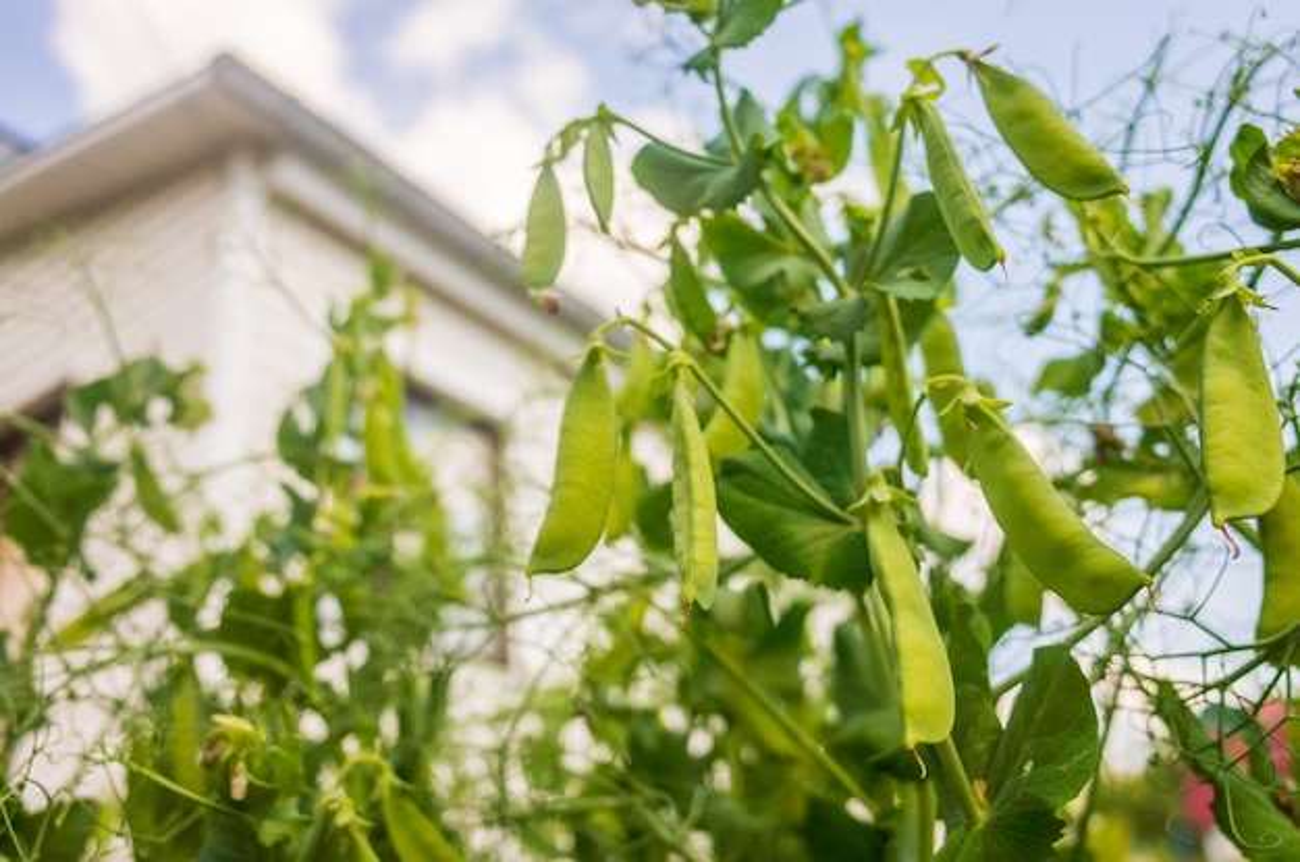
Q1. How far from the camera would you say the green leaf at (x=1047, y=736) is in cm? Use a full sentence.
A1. The scene depth at the green leaf at (x=1047, y=736) is 53.2 cm.

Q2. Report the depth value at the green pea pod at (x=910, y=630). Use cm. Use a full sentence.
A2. Looking through the camera, the green pea pod at (x=910, y=630) is about 51.3 cm away.

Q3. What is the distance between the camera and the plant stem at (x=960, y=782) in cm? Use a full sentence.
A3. Seen from the camera, the plant stem at (x=960, y=782) lies at a depth of 54.0 cm.

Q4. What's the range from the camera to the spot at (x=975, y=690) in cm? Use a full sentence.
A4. From the viewpoint of this photo, the spot at (x=975, y=690) is 56.3 cm away.

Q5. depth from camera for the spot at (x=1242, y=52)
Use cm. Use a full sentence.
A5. The camera's distance to the spot at (x=1242, y=52) comes out to 63.4 cm.

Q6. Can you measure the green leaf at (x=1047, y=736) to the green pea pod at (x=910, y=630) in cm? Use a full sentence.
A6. distance from the green leaf at (x=1047, y=736) to the green pea pod at (x=910, y=630) is roughly 5.4 cm

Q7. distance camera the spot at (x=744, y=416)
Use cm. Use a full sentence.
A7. The camera is separated from the spot at (x=744, y=416) by 62.8 cm.

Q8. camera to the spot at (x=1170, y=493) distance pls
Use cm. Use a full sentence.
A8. Along the camera's viewing axis, the spot at (x=1170, y=493) is 66.6 cm out.

